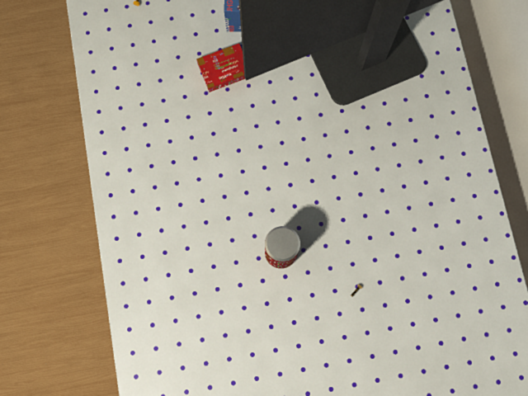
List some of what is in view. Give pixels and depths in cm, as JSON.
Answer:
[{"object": "can", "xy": [281, 247], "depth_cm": 126.1}, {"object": "monitor", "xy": [327, 25], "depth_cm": 122.9}]

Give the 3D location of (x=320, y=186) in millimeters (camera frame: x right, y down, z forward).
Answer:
(117, -25, 1412)

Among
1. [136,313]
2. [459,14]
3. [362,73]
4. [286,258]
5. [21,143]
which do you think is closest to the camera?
[286,258]

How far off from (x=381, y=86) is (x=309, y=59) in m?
0.164

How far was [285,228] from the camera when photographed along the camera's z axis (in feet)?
4.164

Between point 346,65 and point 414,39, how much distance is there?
15.9cm

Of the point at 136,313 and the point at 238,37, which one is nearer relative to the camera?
the point at 136,313

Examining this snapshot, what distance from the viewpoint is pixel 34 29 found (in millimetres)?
2152

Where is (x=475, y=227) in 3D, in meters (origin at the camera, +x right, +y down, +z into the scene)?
(0.430, 0.060, 1.393)

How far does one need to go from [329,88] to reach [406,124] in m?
0.178

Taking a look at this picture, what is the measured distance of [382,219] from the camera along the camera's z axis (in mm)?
1397

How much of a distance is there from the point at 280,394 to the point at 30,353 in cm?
92.8

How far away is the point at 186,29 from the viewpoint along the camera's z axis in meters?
1.488

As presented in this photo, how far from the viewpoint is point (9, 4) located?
2.171 m

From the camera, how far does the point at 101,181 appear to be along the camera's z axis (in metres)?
1.414

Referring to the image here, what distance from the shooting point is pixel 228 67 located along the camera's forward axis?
144.2 centimetres

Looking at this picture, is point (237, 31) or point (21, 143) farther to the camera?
point (21, 143)

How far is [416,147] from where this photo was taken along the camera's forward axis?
1.430 meters
